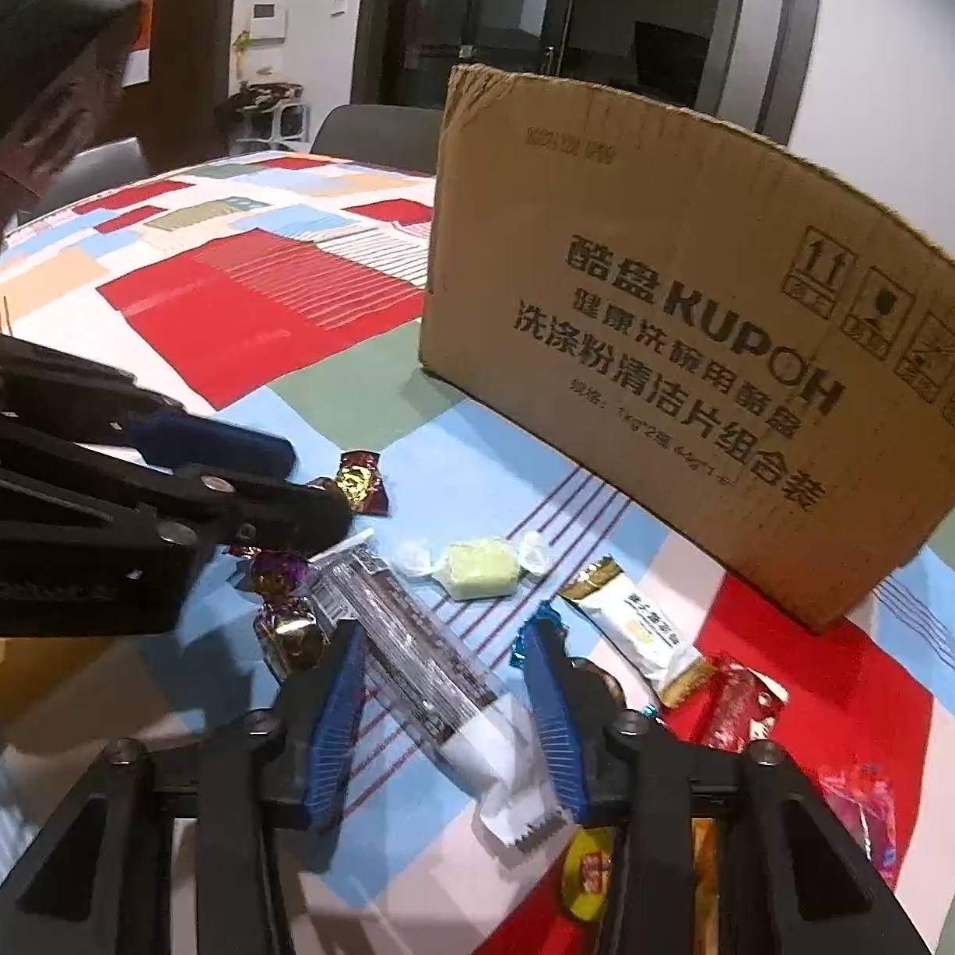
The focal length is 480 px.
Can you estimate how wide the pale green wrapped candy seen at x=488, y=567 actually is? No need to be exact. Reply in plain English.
Maybe 2 centimeters.
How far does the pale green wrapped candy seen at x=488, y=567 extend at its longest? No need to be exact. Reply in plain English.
That's around 3 centimeters.
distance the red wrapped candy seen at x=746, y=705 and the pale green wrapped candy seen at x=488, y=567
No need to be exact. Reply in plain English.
Straight line: 10 centimeters.
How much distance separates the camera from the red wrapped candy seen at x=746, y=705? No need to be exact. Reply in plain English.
It's about 12 centimeters away.
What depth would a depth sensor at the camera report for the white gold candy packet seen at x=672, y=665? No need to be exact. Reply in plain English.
The depth is 13 centimeters.
